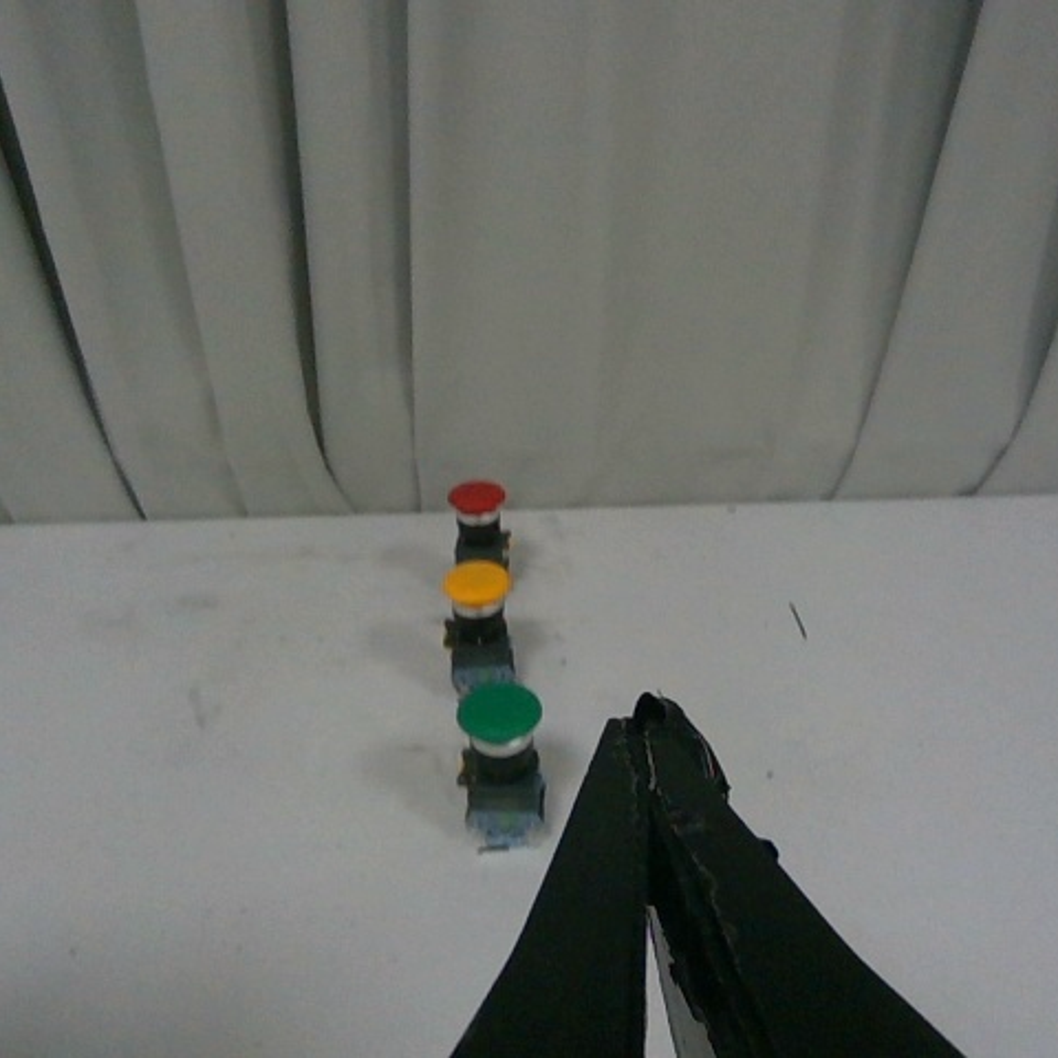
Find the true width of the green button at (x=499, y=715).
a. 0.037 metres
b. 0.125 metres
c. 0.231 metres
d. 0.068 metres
a
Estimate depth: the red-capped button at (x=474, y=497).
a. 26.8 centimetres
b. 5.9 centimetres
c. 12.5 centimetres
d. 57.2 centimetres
d
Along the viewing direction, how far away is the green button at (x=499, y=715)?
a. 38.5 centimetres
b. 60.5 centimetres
a
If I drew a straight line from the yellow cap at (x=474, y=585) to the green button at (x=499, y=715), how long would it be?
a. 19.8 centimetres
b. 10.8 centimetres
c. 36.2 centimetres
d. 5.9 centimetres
b
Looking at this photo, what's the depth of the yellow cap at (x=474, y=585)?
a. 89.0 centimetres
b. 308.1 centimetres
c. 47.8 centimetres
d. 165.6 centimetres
c
